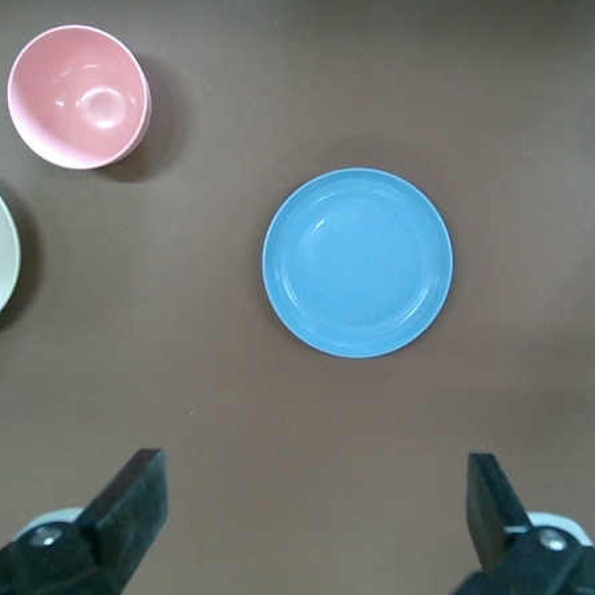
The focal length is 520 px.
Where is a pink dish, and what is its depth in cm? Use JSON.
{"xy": [79, 97], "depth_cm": 52.9}
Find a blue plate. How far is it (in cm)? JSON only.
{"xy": [356, 249], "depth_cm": 55.7}
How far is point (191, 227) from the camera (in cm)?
55.8
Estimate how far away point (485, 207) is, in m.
0.556
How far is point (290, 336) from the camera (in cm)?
57.0
